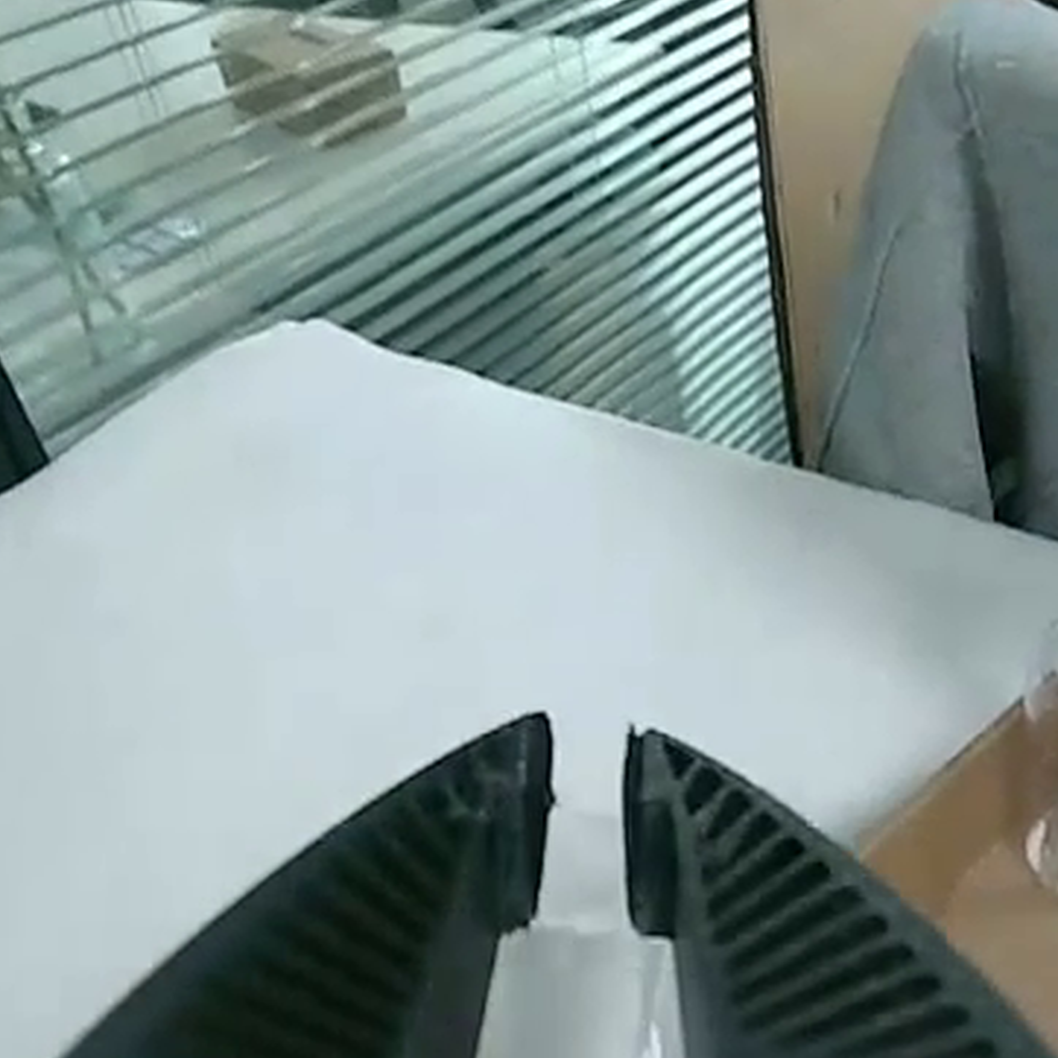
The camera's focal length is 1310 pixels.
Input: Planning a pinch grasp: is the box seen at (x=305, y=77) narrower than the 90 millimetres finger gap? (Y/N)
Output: Y
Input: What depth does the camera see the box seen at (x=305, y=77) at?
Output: ~79.5 centimetres
